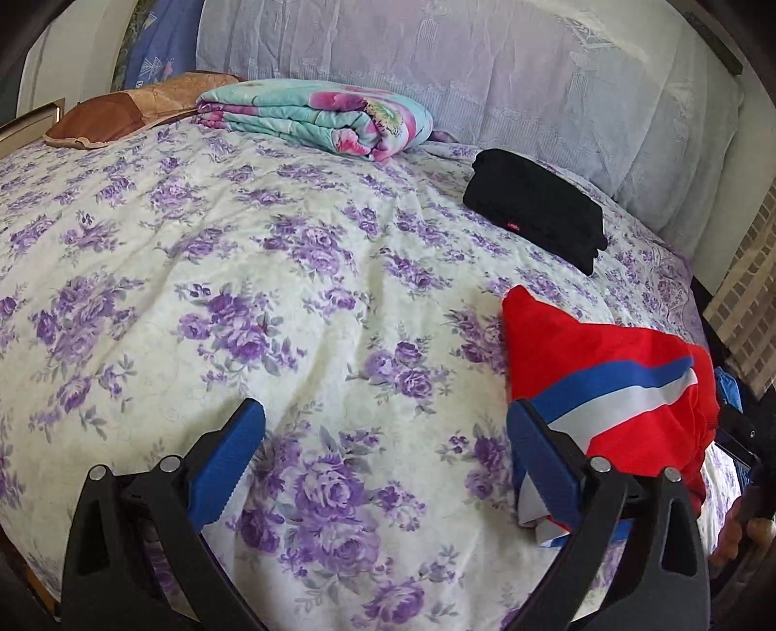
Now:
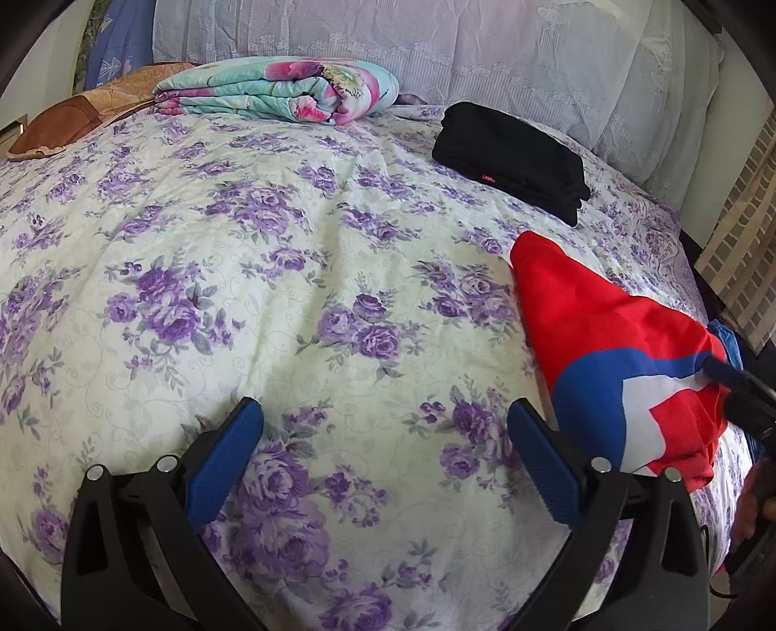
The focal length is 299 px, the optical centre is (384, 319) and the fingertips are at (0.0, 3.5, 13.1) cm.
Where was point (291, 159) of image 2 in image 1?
[337, 197]
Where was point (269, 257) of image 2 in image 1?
[324, 296]
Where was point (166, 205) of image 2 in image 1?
[224, 229]
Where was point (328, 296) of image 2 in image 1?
[374, 338]
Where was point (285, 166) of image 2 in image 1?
[333, 205]
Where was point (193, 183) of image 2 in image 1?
[248, 211]
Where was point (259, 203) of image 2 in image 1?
[314, 243]
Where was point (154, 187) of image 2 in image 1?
[209, 208]
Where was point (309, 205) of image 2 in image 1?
[355, 247]
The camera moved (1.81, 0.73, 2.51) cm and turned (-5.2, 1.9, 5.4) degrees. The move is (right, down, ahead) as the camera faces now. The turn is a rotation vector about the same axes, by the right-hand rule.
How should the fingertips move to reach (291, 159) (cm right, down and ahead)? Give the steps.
Same point in image 1: (337, 197)
Lens distortion: too large to triangulate
Estimated depth ~ 23.7 cm
Right of the camera ~ -8.6 cm
Down from the camera ~ -14.7 cm
From the fingertips = (right, down, depth) - fingertips = (-8.6, -14.7, 23.7) - (0.0, 3.5, 13.1) = (-8.6, -18.2, 10.6) cm
Between the fingers? no
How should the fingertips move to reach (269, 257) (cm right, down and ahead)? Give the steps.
Same point in image 1: (324, 296)
Lens distortion: too large to triangulate
Estimated depth ~ 14.6 cm
Right of the camera ~ -6.0 cm
Down from the camera ~ -3.2 cm
From the fingertips = (right, down, depth) - fingertips = (-6.0, -3.2, 14.6) - (0.0, 3.5, 13.1) = (-6.0, -6.7, 1.5) cm
Between the fingers? no
